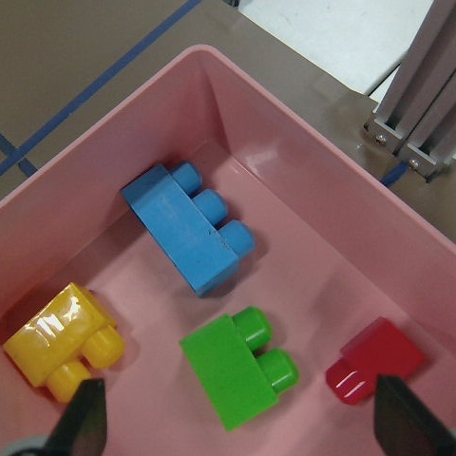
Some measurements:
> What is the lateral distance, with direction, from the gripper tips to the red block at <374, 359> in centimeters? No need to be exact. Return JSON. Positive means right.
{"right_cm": 10}
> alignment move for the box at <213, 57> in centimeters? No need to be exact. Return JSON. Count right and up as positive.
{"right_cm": -1, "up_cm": 15}
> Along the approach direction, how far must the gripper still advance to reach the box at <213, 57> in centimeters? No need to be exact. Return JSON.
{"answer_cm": 14}
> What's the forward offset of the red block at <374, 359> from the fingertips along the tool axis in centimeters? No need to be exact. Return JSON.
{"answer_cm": 13}
